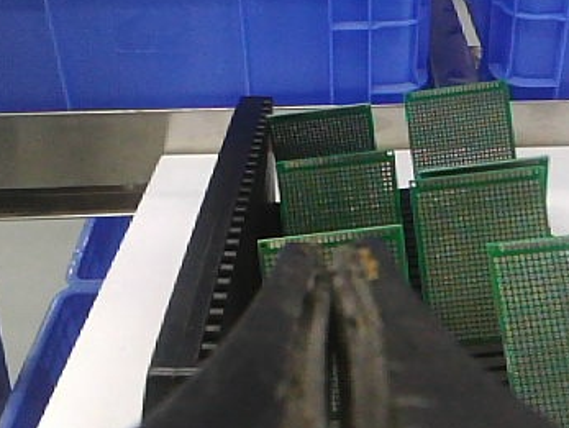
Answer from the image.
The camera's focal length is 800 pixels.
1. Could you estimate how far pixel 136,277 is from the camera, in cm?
48.4 centimetres or so.
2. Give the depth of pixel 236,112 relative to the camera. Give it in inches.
18.2 inches from the camera.
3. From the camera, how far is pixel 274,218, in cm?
About 43.4 centimetres.
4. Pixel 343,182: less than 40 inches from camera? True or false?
True.
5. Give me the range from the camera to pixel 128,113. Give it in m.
Roughly 0.618 metres from the viewpoint.
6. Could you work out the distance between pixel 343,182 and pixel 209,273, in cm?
Estimated: 10.8 centimetres.
